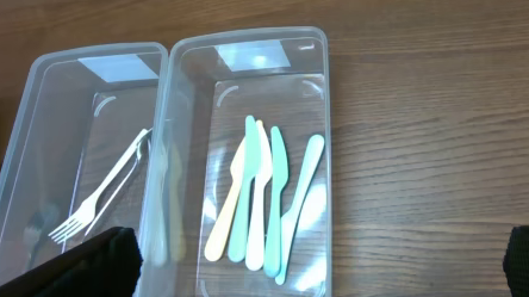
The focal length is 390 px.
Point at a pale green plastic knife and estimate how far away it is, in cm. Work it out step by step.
Pixel: (240, 229)
Edges: (236, 262), (255, 122)
Size in the image = sqrt((255 - 236)^2 + (262 - 122)^2) = 141 px
True size ≈ 16.7 cm
Depth = focal length * true size / size in the image = 390 * 16.7 / 141 = 46.2 cm
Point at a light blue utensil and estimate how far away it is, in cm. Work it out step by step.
Pixel: (313, 152)
Edges: (281, 256), (317, 135)
Size in the image = sqrt((317 - 281)^2 + (256 - 135)^2) = 126 px
True size ≈ 14.5 cm
Depth = focal length * true size / size in the image = 390 * 14.5 / 126 = 44.9 cm
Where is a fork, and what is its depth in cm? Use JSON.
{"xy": [83, 216], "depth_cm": 49.7}
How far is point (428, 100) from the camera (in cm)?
48.2
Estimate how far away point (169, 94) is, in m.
0.437
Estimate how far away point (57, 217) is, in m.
0.502
